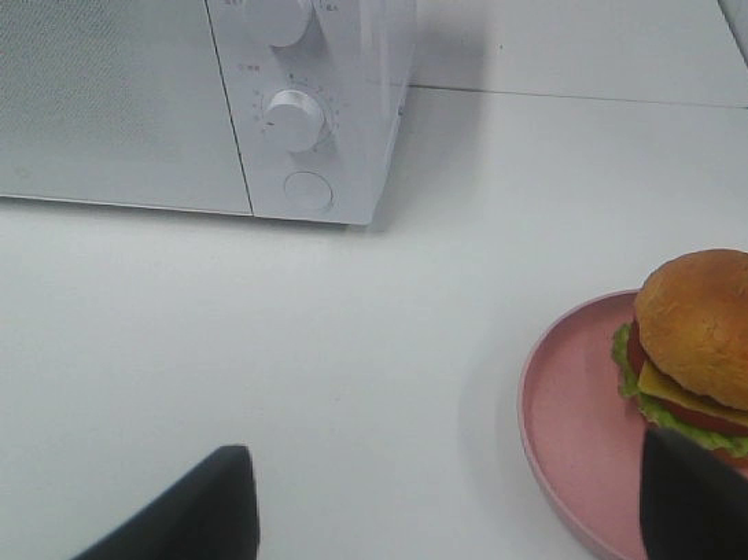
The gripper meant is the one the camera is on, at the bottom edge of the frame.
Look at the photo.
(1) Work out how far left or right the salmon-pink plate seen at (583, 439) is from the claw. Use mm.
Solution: 87 mm to the right.
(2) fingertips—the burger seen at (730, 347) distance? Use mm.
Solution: 279 mm.
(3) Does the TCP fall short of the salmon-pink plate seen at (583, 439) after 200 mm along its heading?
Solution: Yes.
